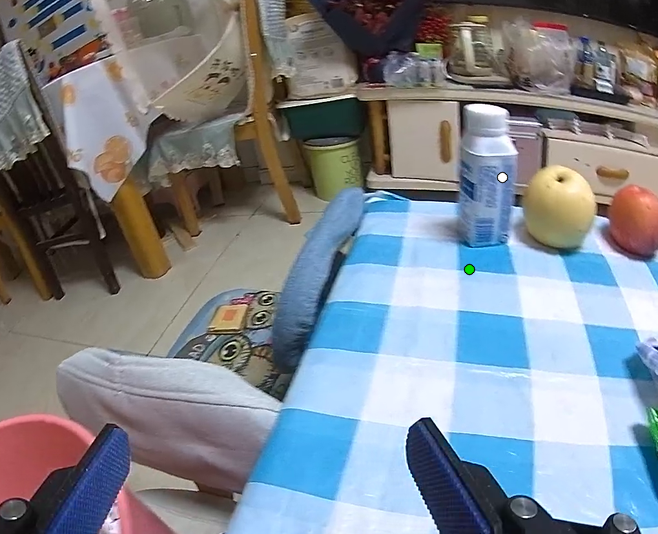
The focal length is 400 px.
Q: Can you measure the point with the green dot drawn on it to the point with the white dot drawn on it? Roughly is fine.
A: 93 millimeters.
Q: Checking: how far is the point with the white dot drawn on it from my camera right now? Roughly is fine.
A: 338 millimeters.
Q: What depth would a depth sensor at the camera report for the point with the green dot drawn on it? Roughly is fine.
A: 352 millimeters.
